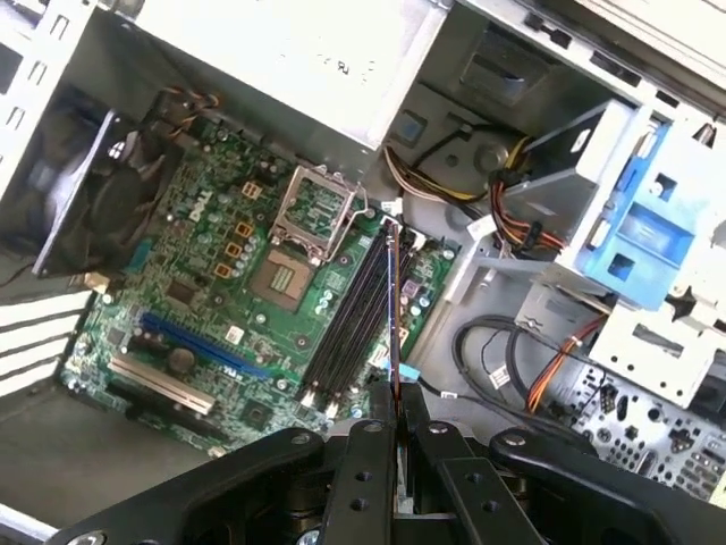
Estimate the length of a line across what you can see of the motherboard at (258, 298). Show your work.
Real size: about 24.4 cm
Edge pixels: (191, 442), (318, 171)
Apparent size = sqrt((318 - 191)^2 + (442 - 171)^2) = 299 px
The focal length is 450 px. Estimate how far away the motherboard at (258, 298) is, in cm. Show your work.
Distance = focal length * real size / apparent size = 450 * 24.4 / 299 = 36.7 cm
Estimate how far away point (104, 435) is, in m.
0.34
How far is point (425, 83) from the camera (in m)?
0.36
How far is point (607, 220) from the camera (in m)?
0.22
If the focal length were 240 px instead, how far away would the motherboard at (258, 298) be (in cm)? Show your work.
Distance = focal length * real size / apparent size = 240 * 24.4 / 299 = 19.6 cm
